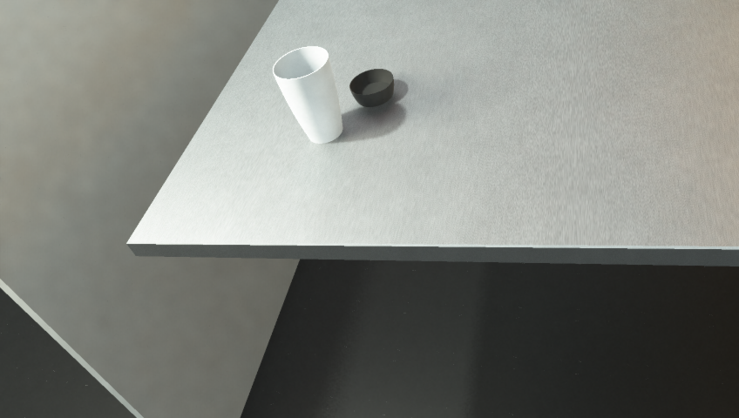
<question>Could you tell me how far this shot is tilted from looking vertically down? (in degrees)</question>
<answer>47°.</answer>
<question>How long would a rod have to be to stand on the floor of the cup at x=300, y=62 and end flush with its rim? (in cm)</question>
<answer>11.7 centimetres.</answer>
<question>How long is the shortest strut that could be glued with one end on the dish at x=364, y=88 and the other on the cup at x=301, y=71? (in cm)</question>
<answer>3.6 centimetres.</answer>
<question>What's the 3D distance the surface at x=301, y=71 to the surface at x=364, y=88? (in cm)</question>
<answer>11.8 centimetres.</answer>
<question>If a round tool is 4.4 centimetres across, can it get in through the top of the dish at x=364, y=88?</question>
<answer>Yes.</answer>
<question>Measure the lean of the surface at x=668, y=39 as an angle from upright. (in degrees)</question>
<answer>90°.</answer>
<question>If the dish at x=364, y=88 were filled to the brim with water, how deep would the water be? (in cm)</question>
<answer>2.1 centimetres.</answer>
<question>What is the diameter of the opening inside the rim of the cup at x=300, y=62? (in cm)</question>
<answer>7.5 centimetres.</answer>
